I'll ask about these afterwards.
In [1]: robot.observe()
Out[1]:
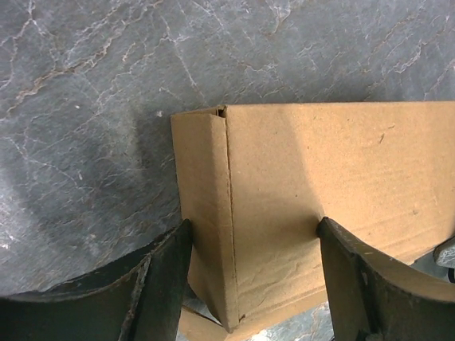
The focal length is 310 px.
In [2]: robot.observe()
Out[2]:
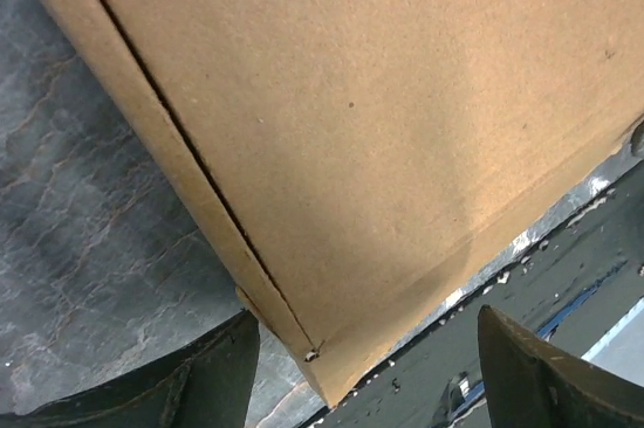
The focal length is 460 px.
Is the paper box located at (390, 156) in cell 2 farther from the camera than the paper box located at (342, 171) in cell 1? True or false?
False.

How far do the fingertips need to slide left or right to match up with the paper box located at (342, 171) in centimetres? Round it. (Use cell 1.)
Right 4 cm.

